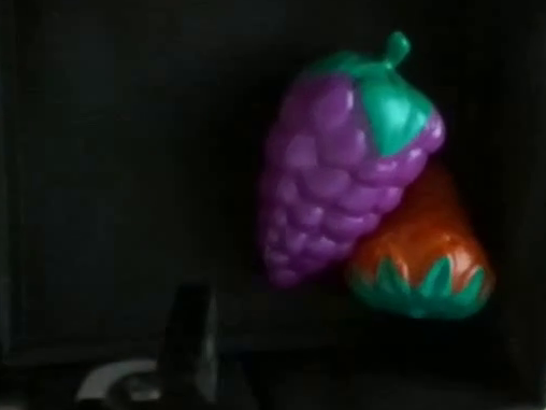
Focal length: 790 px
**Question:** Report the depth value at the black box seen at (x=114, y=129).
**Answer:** 250 millimeters

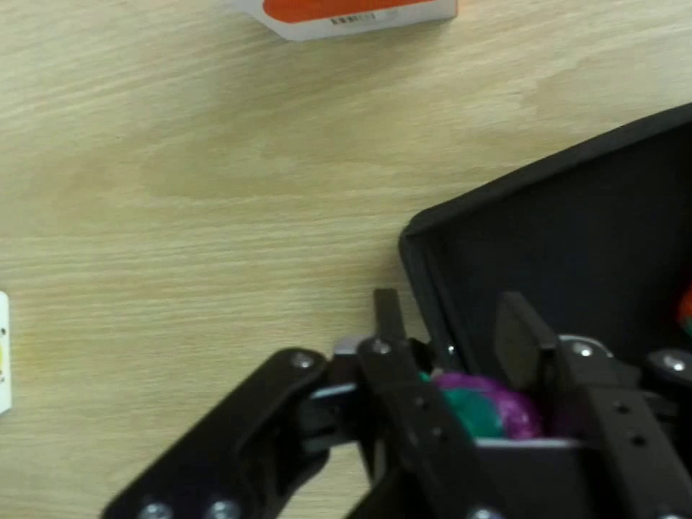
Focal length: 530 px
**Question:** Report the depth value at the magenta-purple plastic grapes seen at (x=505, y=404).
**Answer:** 134 millimeters

